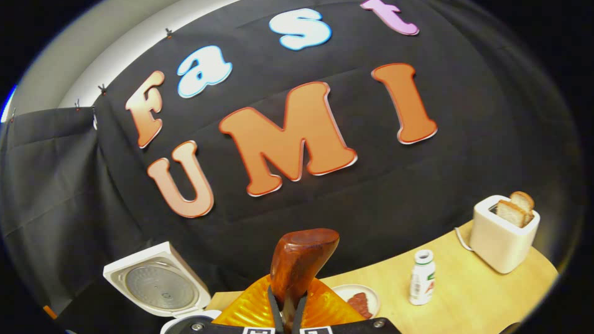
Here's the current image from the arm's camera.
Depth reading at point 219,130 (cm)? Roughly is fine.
roughly 61 centimetres
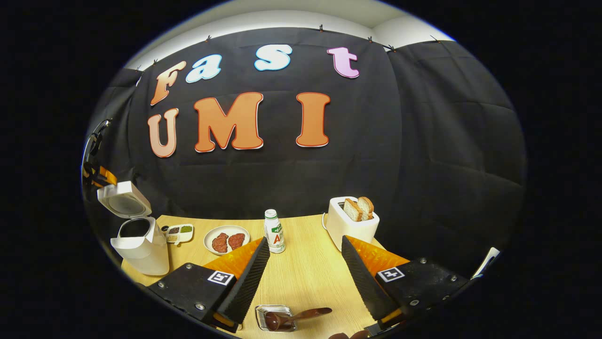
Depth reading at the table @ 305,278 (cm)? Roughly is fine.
roughly 34 centimetres
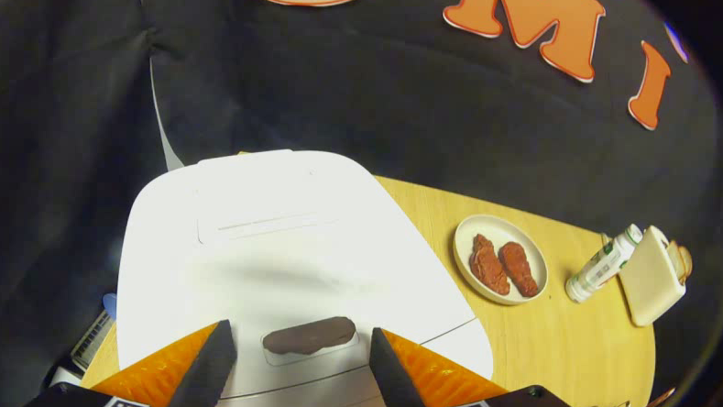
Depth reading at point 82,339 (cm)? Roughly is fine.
roughly 47 centimetres
